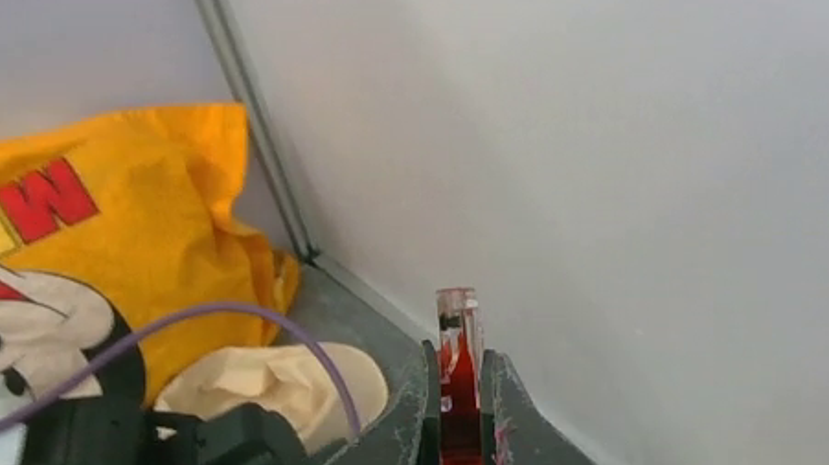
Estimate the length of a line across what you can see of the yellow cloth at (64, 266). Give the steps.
Actual size ≈ 23.2 cm
Opposite edges: (20, 139), (94, 351)
Apparent size = √((94 - 20)² + (351 - 139)²) = 225 px
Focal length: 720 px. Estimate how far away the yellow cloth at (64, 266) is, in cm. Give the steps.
Distance = focal length × actual size / apparent size = 720 × 23.2 / 225 = 74.2 cm
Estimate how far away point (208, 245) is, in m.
0.834
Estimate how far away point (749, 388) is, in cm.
50.1
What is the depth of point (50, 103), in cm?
79.2
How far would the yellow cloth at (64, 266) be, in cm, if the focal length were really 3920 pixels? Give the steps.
Distance = focal length × actual size / apparent size = 3920 × 23.2 / 225 = 404.2 cm
